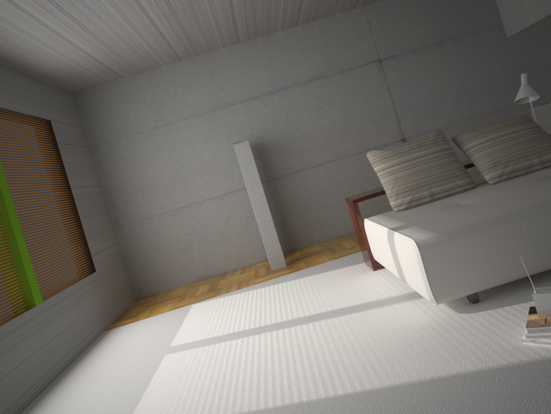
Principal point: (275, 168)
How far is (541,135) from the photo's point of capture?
4.35 m

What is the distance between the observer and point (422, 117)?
703 cm

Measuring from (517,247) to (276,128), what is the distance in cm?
439

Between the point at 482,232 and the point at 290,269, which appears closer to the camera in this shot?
the point at 482,232

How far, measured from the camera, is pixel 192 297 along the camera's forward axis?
19.4ft

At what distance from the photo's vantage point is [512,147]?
4290 millimetres

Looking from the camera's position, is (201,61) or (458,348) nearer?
(458,348)

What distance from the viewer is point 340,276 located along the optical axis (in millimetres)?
4771

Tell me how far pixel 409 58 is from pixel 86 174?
16.1 ft

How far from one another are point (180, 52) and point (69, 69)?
146 cm

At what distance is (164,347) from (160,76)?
4084 millimetres

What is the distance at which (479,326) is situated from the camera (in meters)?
2.73

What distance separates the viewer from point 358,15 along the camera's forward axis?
277 inches

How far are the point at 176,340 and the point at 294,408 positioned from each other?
2095 millimetres

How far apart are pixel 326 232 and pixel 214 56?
306 cm

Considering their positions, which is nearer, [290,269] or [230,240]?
[290,269]

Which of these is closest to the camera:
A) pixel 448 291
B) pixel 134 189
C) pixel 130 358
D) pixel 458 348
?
pixel 458 348

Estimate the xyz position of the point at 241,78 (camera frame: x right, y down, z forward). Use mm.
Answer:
(-493, -1316, 6977)

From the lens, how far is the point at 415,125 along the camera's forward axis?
703 centimetres

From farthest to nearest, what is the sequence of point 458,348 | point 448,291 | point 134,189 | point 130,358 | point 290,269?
point 134,189 → point 290,269 → point 130,358 → point 448,291 → point 458,348

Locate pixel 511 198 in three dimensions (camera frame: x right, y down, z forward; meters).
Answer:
(1.68, 0.21, 3.39)

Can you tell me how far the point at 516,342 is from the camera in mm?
2439

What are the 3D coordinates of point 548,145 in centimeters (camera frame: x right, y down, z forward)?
(244, -21, 425)
